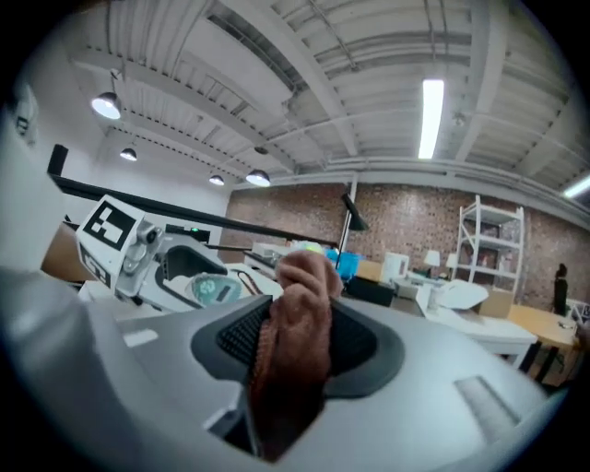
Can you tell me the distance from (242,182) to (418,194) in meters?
5.79

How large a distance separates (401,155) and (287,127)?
2288 mm

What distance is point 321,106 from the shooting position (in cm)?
172.4

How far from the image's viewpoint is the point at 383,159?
2.14 m

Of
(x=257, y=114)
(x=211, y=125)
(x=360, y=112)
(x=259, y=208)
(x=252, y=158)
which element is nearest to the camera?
(x=360, y=112)

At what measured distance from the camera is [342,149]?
8.751 ft

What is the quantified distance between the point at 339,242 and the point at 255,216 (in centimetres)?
308.7

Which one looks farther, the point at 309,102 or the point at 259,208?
the point at 259,208

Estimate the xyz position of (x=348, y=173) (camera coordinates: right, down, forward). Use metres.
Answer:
(1.127, -1.253, 2.854)

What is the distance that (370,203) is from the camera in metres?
2.62

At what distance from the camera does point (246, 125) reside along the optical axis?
2420 mm

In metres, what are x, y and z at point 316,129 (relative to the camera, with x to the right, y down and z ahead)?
(0.366, -1.885, 2.256)

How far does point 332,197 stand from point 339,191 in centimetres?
22.8

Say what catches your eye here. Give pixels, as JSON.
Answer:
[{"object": "cloth", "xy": [293, 350]}, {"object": "remote", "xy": [211, 289]}]

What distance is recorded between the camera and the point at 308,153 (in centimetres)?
314.3

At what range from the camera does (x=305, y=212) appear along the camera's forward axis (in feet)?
11.70

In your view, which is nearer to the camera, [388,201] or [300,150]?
[388,201]

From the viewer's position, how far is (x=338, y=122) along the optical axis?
1.73m
